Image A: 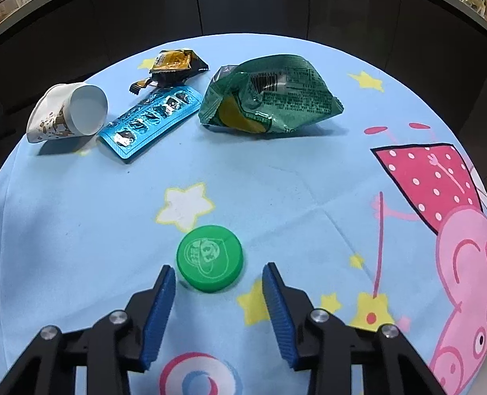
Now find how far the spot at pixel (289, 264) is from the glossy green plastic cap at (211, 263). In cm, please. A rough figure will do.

4

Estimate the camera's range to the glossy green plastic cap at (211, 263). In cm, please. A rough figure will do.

13

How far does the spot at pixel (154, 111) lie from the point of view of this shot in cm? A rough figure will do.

20

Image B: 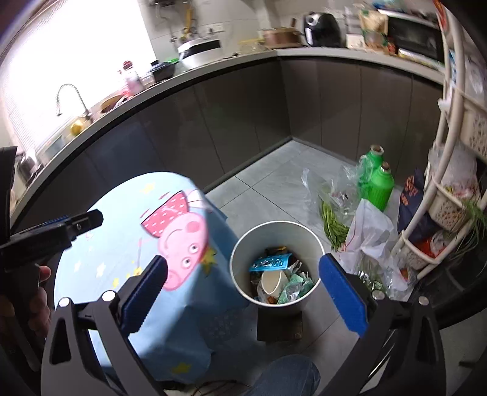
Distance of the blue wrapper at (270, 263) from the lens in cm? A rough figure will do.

44

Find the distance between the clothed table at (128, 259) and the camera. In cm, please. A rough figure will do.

32

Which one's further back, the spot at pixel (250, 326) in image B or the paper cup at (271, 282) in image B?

spot at pixel (250, 326) in image B

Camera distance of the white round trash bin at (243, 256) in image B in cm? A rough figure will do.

43

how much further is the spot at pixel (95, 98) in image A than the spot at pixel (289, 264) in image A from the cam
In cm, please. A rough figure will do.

6

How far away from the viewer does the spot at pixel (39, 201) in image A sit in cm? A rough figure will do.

16

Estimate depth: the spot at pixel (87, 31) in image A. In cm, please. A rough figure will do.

55

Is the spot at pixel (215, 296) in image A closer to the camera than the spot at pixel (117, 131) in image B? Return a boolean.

True

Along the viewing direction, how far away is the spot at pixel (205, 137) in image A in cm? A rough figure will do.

19

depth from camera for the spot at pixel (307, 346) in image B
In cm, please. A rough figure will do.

55

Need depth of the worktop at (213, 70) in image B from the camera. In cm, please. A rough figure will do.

87

